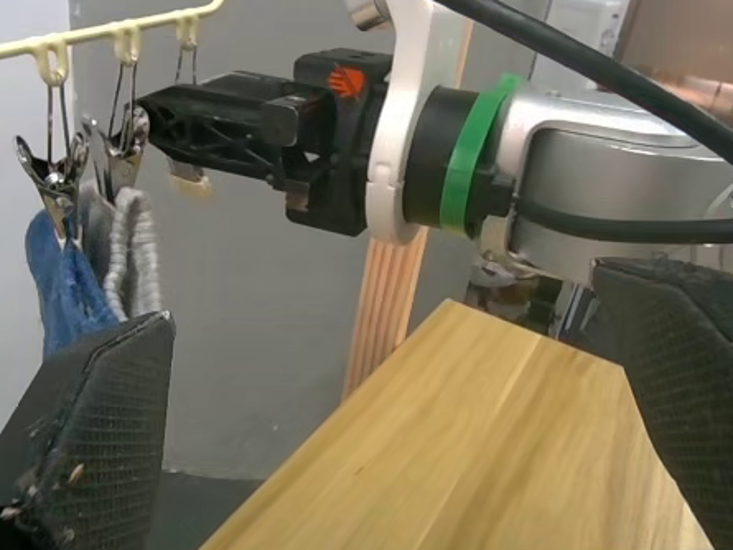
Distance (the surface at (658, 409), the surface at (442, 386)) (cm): 39
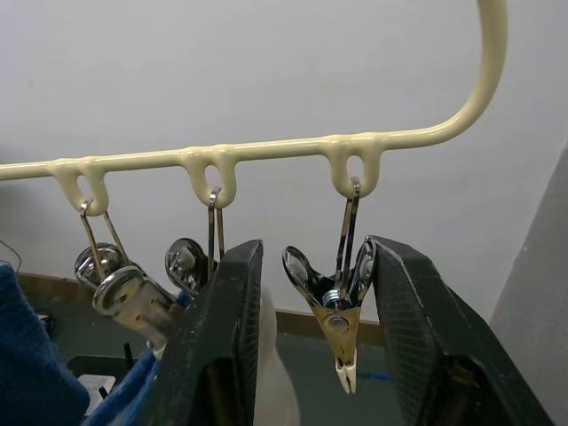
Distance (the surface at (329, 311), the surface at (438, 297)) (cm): 5
